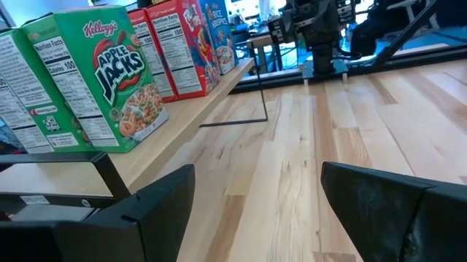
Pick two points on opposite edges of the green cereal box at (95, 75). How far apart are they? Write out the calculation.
Actual size: about 8.3 cm
Endpoints: (63, 95), (141, 49)
Size in the image = sqrt((141 - 63)^2 + (95 - 49)^2) = 91 px
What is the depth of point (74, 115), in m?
0.218
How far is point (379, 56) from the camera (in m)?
0.666
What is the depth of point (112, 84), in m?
0.208
